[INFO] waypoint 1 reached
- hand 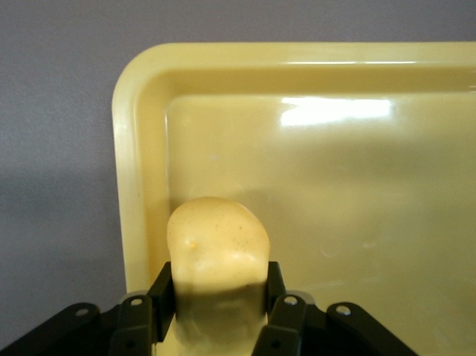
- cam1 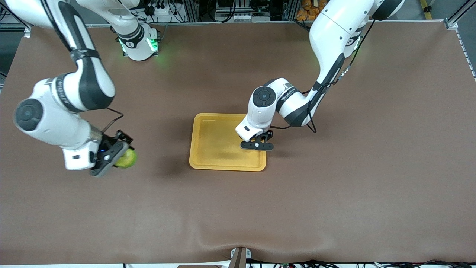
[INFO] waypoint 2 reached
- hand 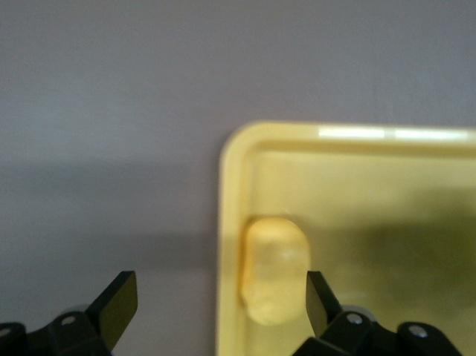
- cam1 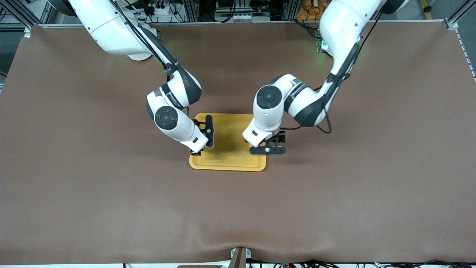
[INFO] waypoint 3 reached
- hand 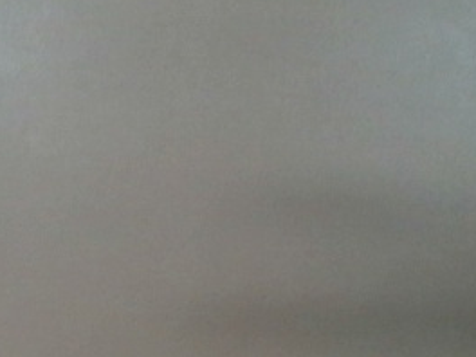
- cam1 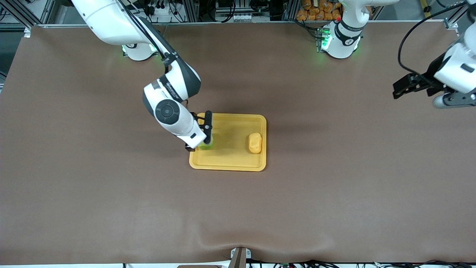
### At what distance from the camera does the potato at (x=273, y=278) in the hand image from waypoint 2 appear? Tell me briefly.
I'd estimate 26.0 centimeters.

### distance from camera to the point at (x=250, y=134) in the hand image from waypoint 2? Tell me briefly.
Estimated at 25.4 centimeters.

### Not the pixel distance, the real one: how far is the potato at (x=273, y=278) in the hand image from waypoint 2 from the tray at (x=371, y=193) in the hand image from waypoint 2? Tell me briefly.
Around 12.4 centimeters.

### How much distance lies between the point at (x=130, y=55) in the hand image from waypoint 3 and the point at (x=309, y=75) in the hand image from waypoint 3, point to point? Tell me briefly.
Somewhere around 14.4 centimeters.

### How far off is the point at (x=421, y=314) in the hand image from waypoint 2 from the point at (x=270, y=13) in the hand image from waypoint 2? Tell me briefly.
It's about 32.7 centimeters.

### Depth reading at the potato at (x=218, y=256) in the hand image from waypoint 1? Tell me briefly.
13.2 centimeters, roughly.

